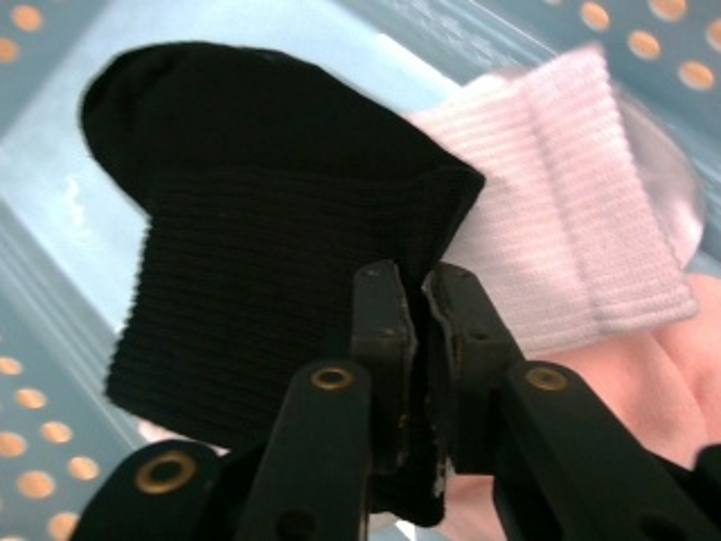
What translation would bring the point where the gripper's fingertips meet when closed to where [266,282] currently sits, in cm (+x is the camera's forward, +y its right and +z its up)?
(0.2, -3.2, 0.4)

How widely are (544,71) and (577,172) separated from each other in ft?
0.090

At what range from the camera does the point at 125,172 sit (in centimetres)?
16.2

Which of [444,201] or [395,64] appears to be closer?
[444,201]

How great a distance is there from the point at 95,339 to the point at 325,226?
116 millimetres

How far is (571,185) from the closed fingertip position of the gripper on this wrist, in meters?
0.049

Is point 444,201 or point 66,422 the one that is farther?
point 66,422

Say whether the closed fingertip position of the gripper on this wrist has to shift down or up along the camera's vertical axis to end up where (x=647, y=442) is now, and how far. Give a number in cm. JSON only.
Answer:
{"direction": "down", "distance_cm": 3.4}

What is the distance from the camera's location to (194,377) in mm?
112

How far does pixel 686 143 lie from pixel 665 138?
13 millimetres

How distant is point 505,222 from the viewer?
124 mm

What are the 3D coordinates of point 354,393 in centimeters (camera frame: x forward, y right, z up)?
(6.7, -0.1, -1.7)

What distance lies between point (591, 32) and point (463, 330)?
10.5cm

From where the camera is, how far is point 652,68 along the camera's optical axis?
12.7cm

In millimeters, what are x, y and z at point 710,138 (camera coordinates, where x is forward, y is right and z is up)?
(131, 96, 36)

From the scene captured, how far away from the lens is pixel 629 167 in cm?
11.2

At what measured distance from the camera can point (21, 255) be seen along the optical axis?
0.634 ft

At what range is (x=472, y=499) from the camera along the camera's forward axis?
0.107 metres

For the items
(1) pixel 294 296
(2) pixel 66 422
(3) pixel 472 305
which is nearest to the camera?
(3) pixel 472 305

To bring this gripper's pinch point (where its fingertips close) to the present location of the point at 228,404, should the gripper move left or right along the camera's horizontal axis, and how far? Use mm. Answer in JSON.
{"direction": "left", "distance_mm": 39}

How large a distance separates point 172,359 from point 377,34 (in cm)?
12.4

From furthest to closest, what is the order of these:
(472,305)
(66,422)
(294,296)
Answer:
(66,422) → (294,296) → (472,305)

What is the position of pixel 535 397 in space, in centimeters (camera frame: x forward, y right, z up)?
(6.4, 2.3, -1.7)

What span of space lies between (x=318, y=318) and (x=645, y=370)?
0.269ft

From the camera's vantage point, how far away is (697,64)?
11.6 cm

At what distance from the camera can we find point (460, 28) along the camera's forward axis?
6.25 inches
